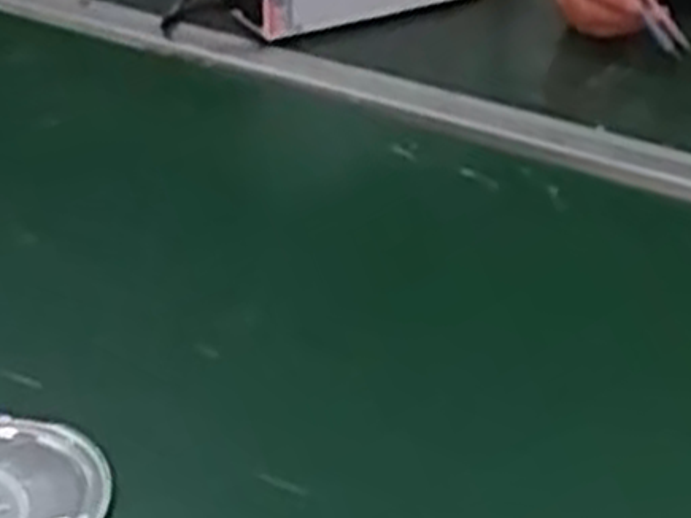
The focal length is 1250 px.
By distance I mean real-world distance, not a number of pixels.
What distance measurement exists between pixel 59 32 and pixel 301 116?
23.9 centimetres

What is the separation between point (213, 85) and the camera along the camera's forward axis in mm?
912

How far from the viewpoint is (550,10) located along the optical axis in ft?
3.33

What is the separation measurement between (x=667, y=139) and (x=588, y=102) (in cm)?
7.2

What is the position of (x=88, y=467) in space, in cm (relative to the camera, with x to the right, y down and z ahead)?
(-11.7, 9.5, 56.8)

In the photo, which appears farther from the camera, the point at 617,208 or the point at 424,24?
the point at 424,24

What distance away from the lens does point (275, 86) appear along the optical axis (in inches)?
35.17

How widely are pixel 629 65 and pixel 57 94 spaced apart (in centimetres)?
42.0

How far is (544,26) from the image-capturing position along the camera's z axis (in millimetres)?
1017

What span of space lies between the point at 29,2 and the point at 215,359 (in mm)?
481

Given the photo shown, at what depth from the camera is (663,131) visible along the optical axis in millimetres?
839

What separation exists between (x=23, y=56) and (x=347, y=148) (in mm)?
291

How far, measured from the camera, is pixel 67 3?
1003mm

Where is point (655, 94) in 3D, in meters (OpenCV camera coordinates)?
(0.221, -0.117, 0.883)

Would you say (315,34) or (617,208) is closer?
(617,208)

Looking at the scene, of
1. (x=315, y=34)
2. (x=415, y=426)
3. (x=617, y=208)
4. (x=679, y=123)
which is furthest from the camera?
(x=315, y=34)

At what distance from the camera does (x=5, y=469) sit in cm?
56.9

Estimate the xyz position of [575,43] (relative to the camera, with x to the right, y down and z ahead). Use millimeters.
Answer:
(175, -163, 943)

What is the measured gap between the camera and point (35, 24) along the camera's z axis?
99.1cm

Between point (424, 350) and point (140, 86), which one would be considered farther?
point (140, 86)

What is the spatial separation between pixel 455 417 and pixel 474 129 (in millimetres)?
244

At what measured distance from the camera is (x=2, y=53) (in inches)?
38.04

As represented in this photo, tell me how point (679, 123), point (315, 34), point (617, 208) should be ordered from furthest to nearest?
1. point (315, 34)
2. point (679, 123)
3. point (617, 208)
